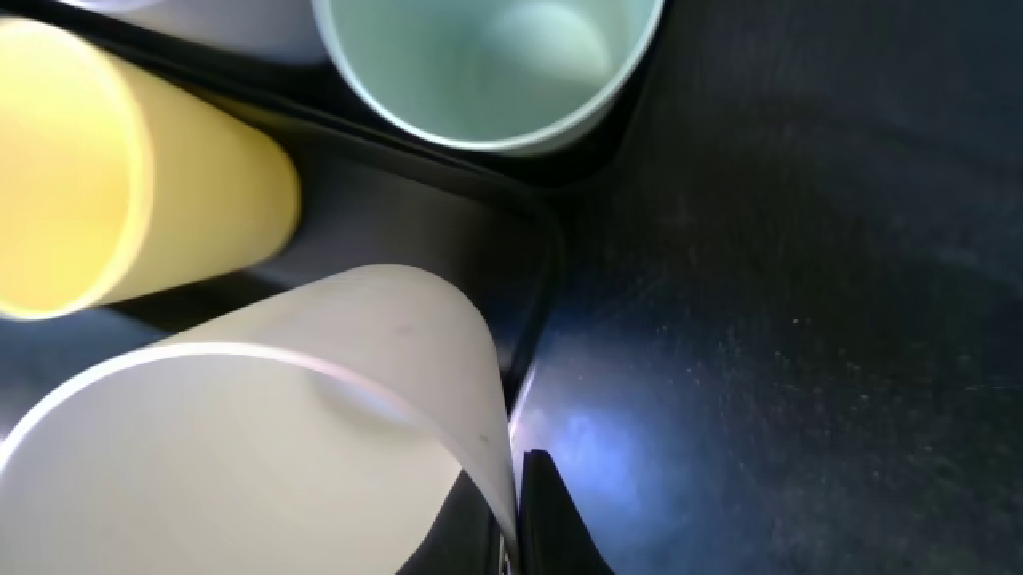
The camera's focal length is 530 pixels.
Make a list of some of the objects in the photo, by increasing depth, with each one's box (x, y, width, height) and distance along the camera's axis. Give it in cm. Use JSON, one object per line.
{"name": "black tray", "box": [0, 0, 659, 188], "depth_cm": 18.8}
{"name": "black tray", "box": [0, 32, 563, 541], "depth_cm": 19.3}

